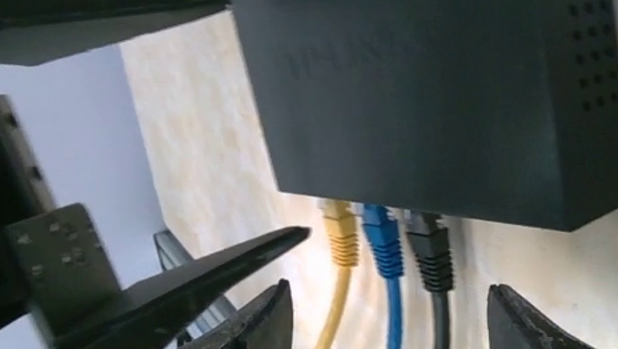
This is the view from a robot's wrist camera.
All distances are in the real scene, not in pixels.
Length of the straight line joining the spot at column 405, row 204 and the spot at column 417, row 48? Roughly is fine.
~5 cm

Find the distance between the spot at column 95, row 117 and the camera. Roughly is fine.
Its depth is about 65 cm.

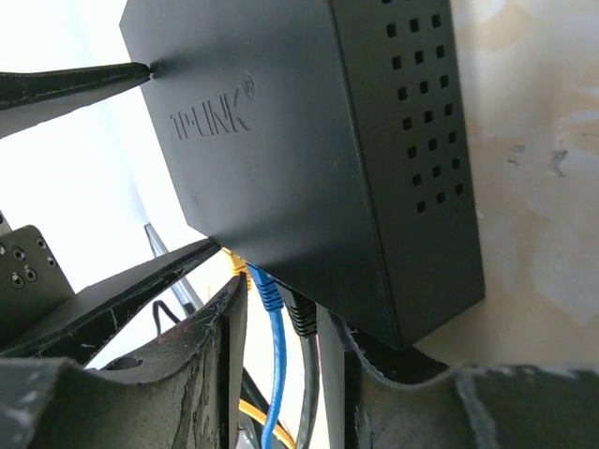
Length of the straight line joining the spot at column 391, row 331 and the spot at column 327, row 40? Roughly is fine.
~5 cm

Find the distance between the spot at column 211, row 286 and the camera. Roughly is fine.
Its depth is about 36 cm.

